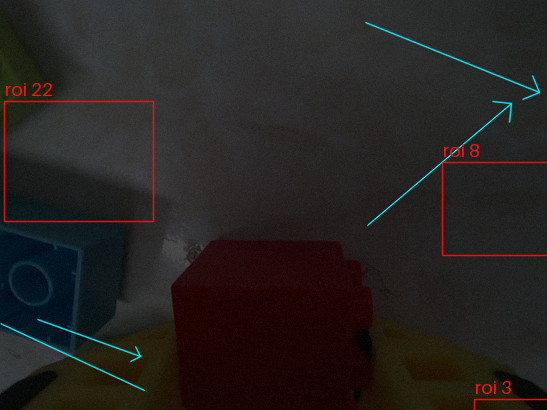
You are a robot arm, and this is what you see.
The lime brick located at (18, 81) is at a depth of 88 millimeters.
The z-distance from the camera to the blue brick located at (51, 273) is 89 millimeters.
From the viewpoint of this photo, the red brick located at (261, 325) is 70 millimeters away.
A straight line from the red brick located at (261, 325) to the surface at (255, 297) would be 6 millimeters long.
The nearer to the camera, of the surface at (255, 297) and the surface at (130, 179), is the surface at (255, 297).
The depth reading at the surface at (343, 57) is 87 millimeters.
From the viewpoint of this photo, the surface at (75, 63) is 97 millimeters away.
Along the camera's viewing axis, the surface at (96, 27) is 94 millimeters out.
